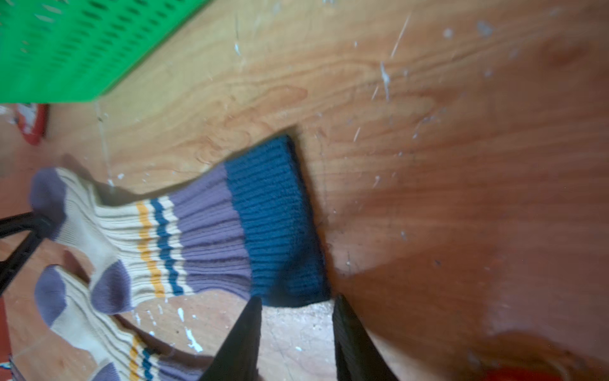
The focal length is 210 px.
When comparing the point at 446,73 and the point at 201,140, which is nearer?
the point at 446,73

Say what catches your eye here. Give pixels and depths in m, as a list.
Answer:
- blue cuff (273, 223): 0.107 m

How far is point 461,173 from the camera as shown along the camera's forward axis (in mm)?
72

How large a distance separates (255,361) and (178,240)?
0.093m

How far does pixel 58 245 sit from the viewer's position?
275 mm

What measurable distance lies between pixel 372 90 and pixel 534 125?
1.95 inches

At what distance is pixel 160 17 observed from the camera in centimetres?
11.5

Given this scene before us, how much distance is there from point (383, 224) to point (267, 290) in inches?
2.62

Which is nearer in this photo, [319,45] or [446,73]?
[446,73]

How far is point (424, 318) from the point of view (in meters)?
0.081

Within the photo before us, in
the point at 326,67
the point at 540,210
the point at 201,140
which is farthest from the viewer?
the point at 201,140

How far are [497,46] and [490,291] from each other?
7.3 cm

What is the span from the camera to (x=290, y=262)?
0.104 m

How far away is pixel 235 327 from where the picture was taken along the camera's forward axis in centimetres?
7.5

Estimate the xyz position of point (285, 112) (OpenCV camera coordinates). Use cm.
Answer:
(-0.6, -3.3, 10.3)

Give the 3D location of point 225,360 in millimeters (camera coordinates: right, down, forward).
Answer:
(-21, 47, 62)

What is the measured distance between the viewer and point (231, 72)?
11.8 centimetres

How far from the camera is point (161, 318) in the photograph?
0.172 metres
